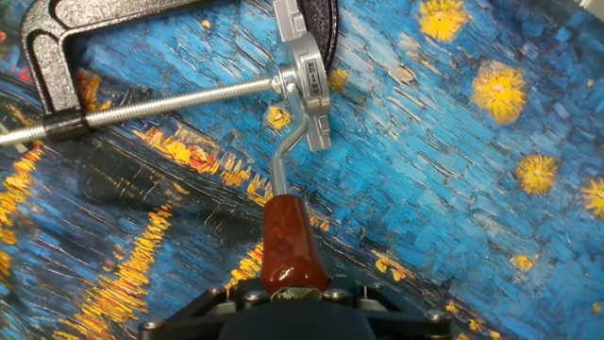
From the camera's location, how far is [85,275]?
1.482ft

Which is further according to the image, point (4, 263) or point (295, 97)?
point (4, 263)

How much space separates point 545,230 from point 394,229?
183mm

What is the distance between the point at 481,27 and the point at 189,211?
36.1 centimetres

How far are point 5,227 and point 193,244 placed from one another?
7.36 inches

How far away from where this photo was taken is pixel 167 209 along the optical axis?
0.447m

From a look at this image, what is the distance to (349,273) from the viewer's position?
48.7cm

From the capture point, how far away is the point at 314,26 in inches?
16.31

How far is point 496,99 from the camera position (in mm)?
465

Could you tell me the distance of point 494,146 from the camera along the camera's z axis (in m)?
0.477

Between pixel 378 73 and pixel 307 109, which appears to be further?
pixel 378 73

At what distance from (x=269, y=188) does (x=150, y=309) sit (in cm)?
18.6

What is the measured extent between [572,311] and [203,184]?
47.8 centimetres

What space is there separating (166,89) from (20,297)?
0.886 feet

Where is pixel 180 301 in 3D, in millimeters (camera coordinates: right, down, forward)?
(-137, 150, 471)

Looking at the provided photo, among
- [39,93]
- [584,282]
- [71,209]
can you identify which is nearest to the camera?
[39,93]

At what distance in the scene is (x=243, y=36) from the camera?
1.384 feet

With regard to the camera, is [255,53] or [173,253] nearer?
[255,53]

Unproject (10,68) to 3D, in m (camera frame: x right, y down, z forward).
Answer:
(-0.277, -0.091, 0.401)

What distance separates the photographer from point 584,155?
0.492m

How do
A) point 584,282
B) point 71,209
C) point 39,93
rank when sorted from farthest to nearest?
point 584,282, point 71,209, point 39,93

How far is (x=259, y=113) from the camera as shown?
438 millimetres

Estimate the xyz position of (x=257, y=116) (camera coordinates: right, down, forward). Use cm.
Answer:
(-4.9, -5.0, 43.8)
